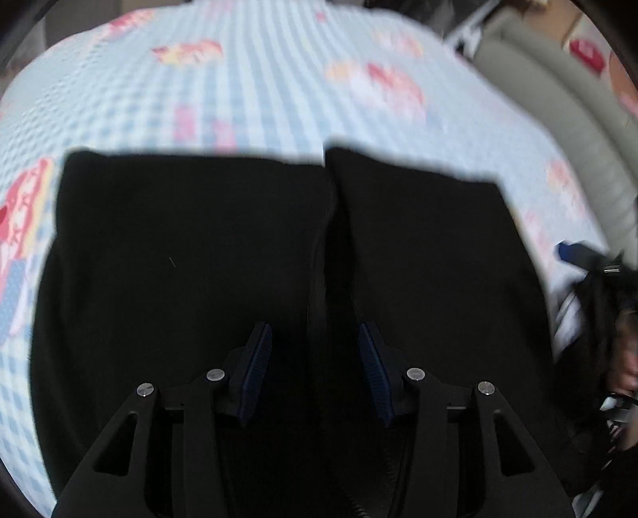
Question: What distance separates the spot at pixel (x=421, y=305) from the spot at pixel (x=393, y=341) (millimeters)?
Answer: 36 millimeters

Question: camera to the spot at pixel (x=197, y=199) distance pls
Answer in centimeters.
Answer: 15.2 centimeters

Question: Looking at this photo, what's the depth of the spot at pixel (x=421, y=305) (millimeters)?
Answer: 159 millimeters

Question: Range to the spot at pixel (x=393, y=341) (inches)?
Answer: 5.6 inches

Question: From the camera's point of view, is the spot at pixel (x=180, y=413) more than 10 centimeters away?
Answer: no

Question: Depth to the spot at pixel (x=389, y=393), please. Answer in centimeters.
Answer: 7.1 centimeters

